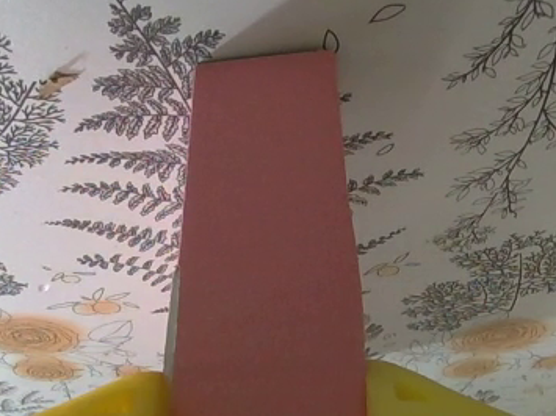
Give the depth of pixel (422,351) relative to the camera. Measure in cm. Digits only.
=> 27.9
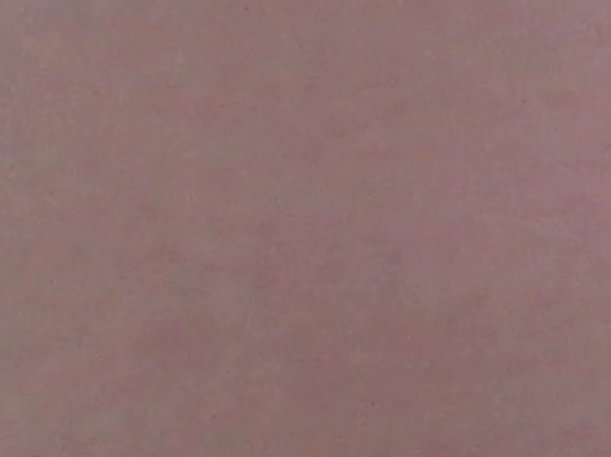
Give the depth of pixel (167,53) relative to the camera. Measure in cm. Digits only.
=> 4.7
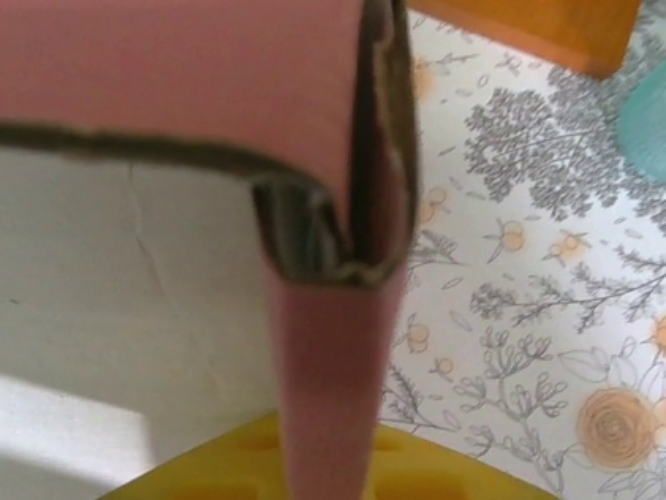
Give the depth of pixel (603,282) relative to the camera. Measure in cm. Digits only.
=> 31.6
